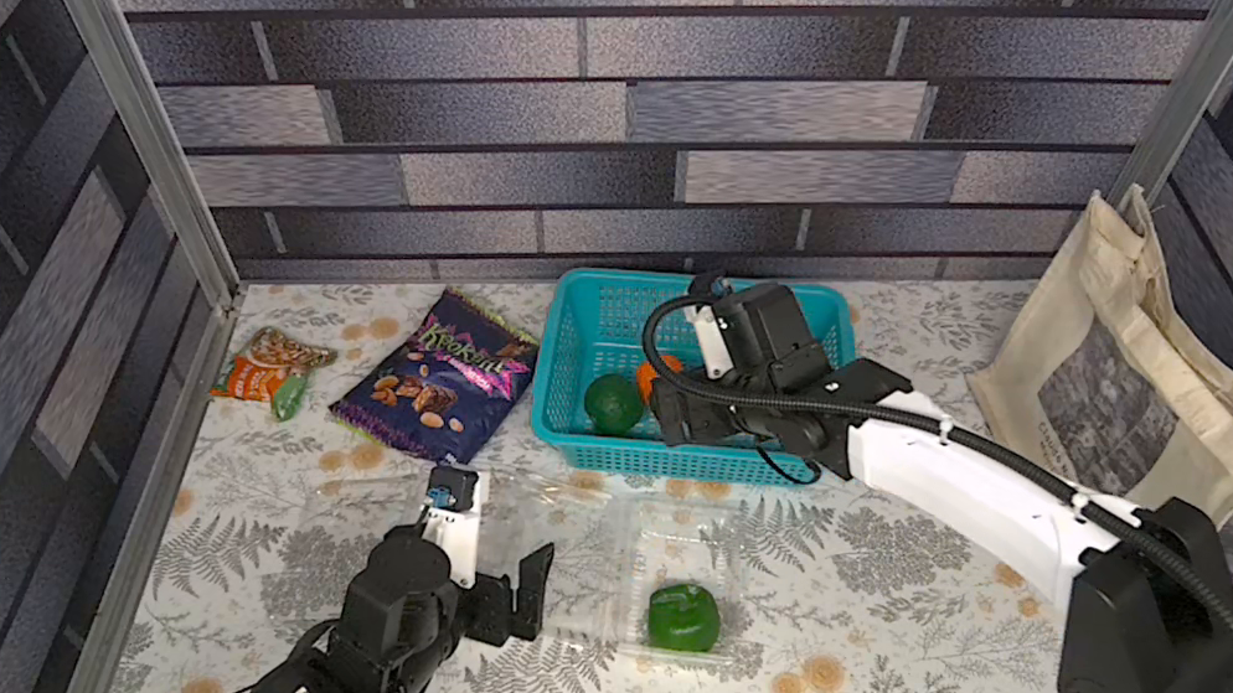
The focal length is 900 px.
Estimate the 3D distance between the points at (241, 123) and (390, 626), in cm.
73.7
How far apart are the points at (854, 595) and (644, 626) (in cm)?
23.1
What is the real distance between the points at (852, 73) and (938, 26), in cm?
10.1
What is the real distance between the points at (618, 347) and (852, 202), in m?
0.365
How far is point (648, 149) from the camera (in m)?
1.113
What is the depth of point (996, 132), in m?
1.099
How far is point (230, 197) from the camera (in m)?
1.167
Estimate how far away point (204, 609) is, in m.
0.943
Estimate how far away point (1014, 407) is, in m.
1.070
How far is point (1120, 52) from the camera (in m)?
1.017
